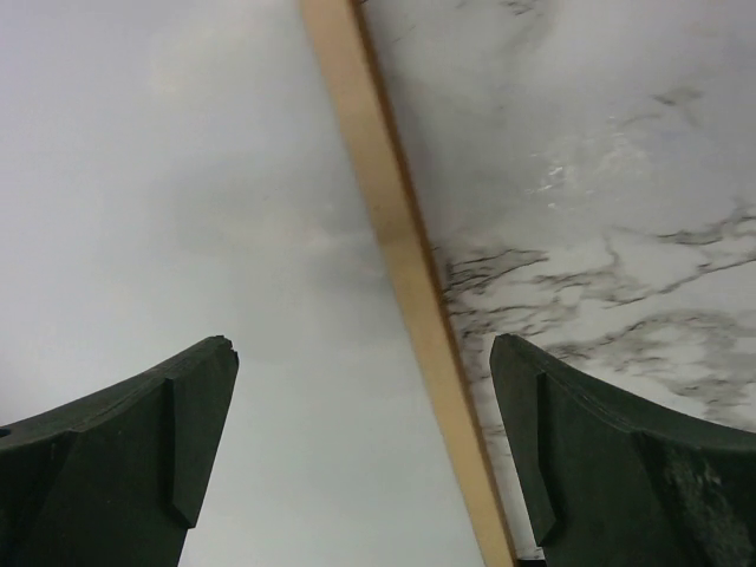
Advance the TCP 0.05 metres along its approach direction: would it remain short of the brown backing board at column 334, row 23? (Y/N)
Y.
